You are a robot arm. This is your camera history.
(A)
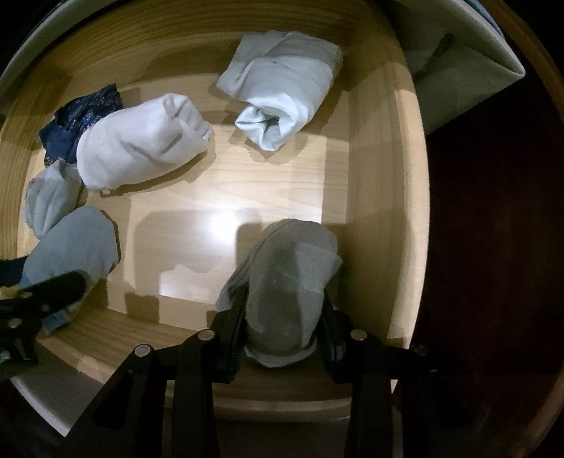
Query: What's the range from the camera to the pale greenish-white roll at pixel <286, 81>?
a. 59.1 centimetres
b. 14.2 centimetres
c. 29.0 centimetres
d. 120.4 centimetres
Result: b
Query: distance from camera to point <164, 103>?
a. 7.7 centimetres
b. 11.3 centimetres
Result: b
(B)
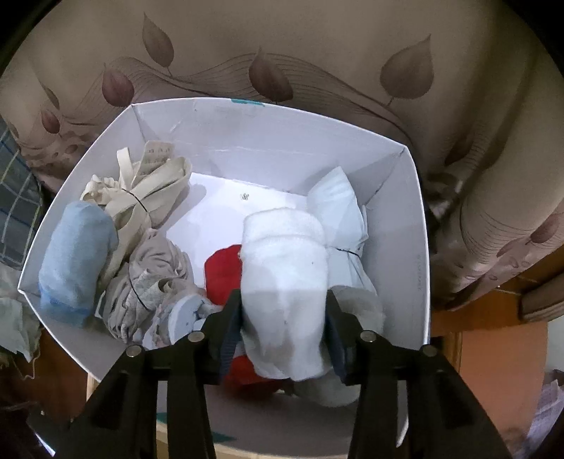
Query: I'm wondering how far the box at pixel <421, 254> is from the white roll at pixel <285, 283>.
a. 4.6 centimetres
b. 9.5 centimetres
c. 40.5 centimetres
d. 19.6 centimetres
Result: b
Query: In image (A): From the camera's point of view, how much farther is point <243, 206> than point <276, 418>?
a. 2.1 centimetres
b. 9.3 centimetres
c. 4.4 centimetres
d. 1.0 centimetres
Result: b
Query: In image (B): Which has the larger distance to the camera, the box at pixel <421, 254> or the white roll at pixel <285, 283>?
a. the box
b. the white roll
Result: a
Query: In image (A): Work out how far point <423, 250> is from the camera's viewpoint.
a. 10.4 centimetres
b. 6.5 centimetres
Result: a
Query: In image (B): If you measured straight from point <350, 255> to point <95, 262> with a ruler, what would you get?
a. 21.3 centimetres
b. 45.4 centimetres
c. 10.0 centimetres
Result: a
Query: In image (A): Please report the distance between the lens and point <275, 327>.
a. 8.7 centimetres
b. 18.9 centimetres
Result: a
